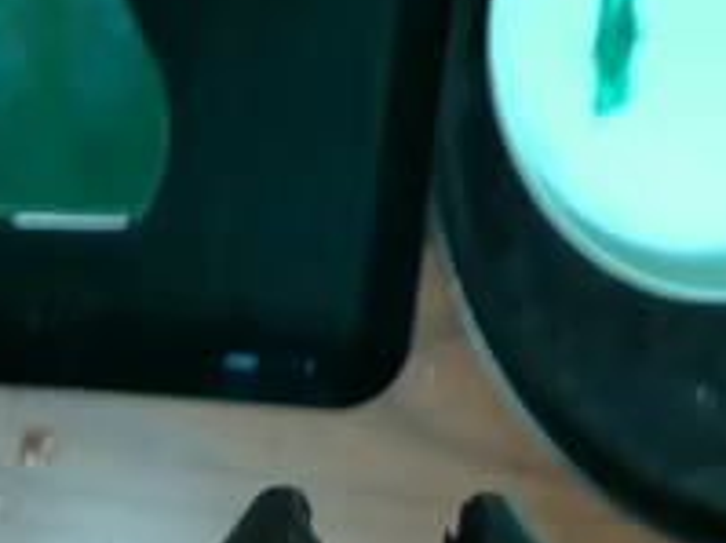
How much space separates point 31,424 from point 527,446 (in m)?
0.175

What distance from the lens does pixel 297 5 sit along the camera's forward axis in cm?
39.7

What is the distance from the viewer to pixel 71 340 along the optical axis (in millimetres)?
392

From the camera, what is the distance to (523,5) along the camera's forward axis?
0.412 m

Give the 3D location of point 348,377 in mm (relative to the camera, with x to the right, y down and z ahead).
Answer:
(-5, 35, 408)

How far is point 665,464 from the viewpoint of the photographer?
45.4cm

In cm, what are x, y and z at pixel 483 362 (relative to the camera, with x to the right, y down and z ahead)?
(4.4, 3.2, 43.2)

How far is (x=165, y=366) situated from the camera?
1.317ft

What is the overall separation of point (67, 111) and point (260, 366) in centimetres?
11.0

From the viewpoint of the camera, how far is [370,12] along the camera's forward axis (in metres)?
0.404

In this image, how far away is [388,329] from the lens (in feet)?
1.312

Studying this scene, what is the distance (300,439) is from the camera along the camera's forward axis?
420 millimetres

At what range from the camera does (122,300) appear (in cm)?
39.5

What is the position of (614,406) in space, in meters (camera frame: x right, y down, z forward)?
(0.093, 0.049, 0.445)

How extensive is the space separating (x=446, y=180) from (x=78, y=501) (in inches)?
6.39
